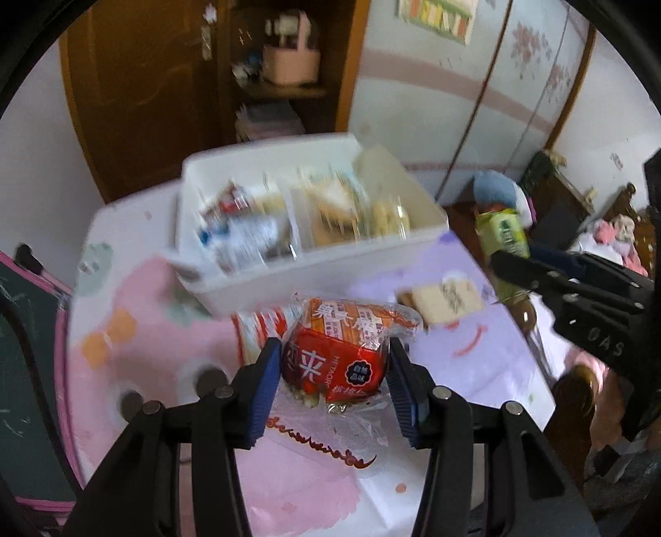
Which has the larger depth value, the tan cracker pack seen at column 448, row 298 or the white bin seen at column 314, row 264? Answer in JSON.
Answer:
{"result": "tan cracker pack"}
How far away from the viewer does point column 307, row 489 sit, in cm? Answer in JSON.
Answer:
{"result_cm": 19.0}
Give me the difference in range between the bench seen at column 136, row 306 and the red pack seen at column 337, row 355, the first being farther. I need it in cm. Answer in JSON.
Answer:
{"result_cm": 18.1}
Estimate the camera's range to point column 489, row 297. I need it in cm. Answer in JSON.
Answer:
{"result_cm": 34.7}
